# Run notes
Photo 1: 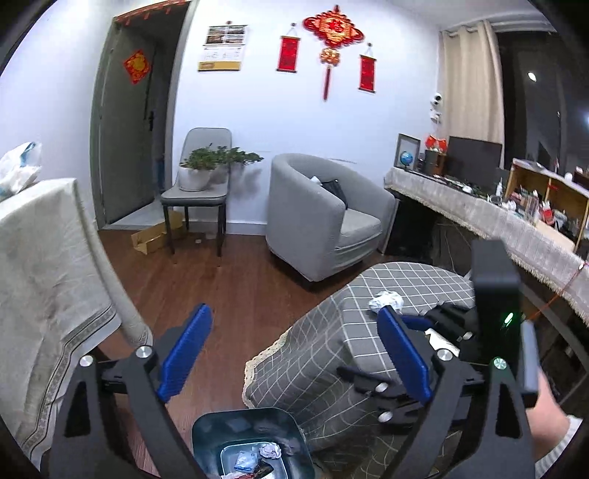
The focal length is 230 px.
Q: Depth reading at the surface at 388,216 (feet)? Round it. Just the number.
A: 5
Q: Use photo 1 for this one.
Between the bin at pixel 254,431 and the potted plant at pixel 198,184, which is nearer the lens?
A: bin
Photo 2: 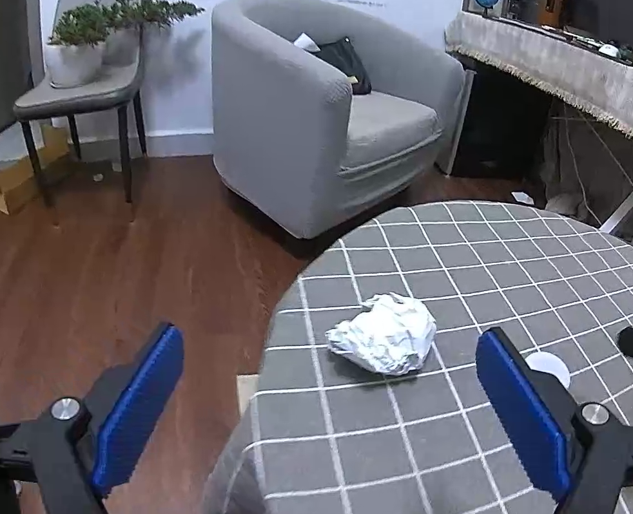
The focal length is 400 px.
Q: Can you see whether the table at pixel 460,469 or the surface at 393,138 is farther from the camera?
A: surface at 393,138
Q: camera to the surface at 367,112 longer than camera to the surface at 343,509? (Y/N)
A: Y
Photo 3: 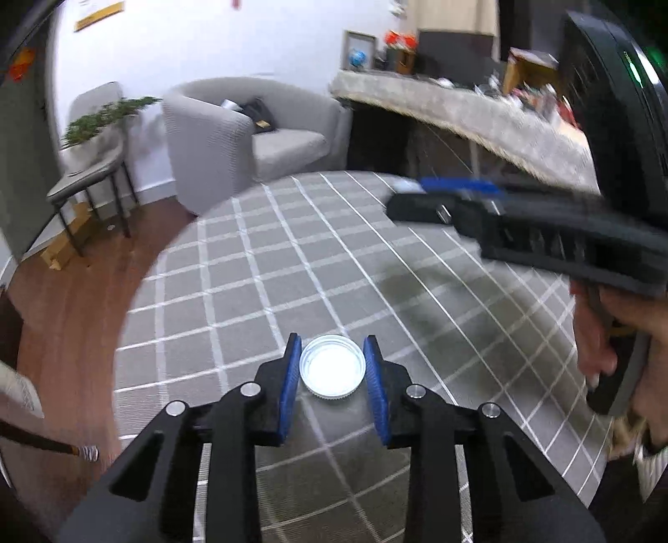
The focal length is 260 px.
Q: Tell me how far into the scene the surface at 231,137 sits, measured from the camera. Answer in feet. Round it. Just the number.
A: 2
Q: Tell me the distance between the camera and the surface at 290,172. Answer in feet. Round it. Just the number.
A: 3
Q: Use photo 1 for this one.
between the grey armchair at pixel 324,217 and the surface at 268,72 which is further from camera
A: surface at 268,72
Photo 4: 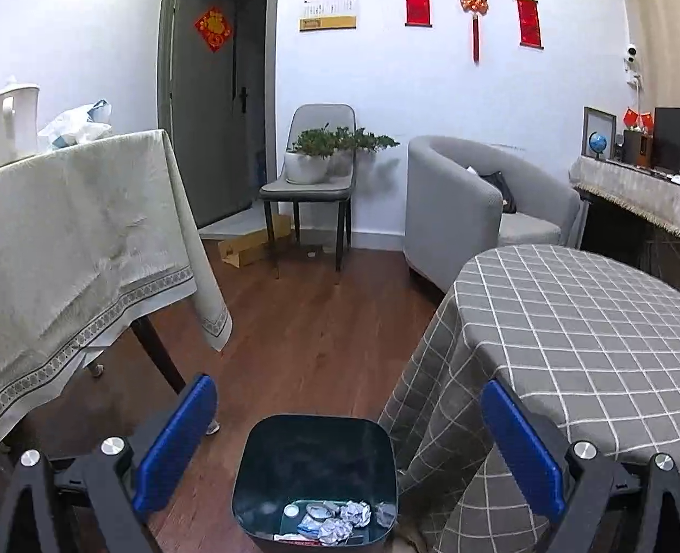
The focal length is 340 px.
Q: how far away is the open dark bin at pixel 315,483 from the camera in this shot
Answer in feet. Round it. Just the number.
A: 2
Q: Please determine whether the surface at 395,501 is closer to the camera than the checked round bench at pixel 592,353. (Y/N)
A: N
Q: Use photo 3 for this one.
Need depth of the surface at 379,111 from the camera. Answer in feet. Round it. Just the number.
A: 4
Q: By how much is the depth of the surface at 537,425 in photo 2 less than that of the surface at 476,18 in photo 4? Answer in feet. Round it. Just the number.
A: 4
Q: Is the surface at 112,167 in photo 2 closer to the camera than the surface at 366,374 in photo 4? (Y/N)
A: N
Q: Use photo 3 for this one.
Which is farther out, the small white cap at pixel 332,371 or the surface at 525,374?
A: surface at 525,374
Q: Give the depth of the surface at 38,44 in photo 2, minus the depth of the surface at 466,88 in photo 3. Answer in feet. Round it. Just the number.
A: 1
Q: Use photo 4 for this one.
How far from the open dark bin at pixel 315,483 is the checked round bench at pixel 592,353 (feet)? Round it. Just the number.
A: 2
